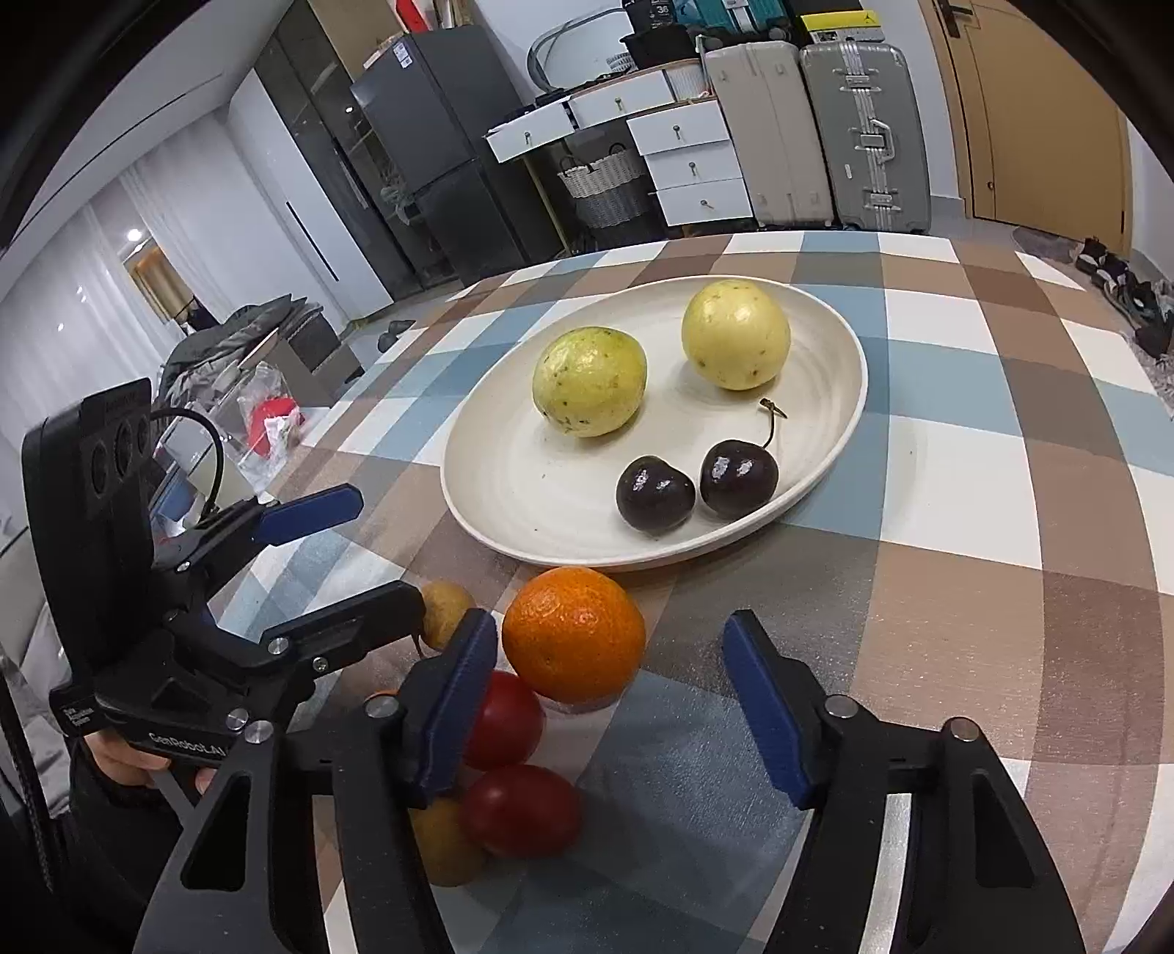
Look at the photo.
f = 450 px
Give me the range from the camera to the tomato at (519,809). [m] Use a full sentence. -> In this image, the depth of the tomato at (519,809) is roughly 0.104 m.
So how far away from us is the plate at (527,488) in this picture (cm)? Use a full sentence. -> From where the picture was taken, the plate at (527,488) is about 22.4 cm away.
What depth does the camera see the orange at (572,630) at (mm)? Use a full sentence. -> The orange at (572,630) sits 124 mm from the camera.
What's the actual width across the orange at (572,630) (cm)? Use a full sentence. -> The real width of the orange at (572,630) is roughly 4.3 cm.
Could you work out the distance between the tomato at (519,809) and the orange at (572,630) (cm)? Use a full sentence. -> Measured in 3D, the distance from the tomato at (519,809) to the orange at (572,630) is 5.6 cm.
